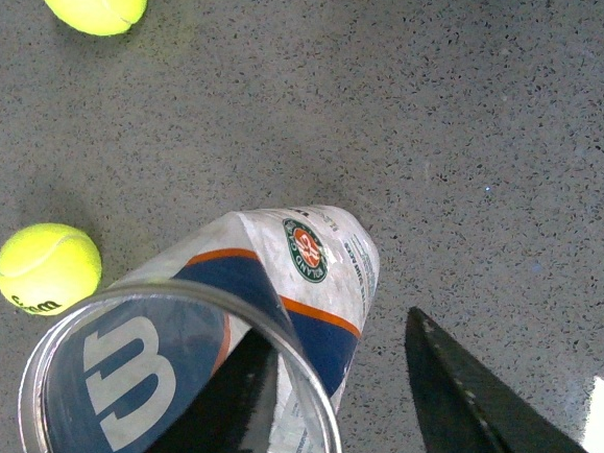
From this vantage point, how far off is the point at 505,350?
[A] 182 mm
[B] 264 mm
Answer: B
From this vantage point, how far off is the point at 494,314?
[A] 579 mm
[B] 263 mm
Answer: B
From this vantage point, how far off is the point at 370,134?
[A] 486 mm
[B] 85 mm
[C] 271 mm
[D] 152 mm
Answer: C
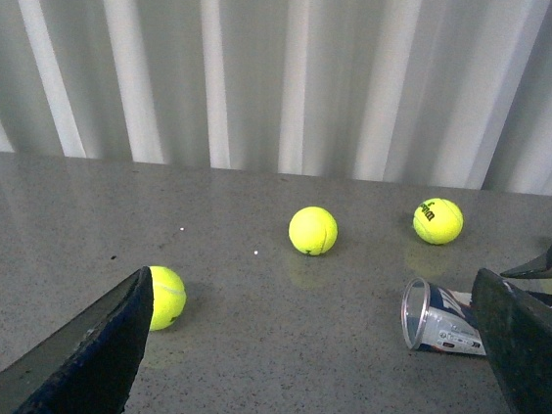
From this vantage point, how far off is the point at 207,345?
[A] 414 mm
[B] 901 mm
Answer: A
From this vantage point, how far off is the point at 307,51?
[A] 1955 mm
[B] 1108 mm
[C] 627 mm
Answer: C
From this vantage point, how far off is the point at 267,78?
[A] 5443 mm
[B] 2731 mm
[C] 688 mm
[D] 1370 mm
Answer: C
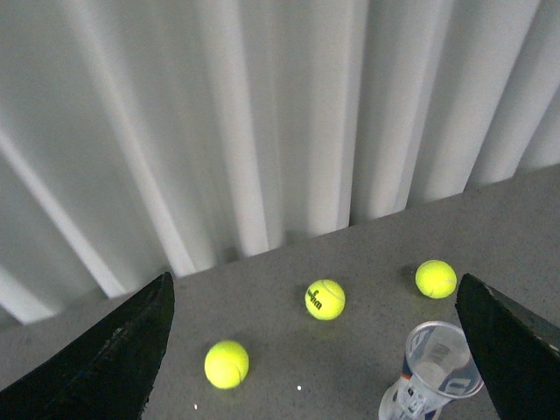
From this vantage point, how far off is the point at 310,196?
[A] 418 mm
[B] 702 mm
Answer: B
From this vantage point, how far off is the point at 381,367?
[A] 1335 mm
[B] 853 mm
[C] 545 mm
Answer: C
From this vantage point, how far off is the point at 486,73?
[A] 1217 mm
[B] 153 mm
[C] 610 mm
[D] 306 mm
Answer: C
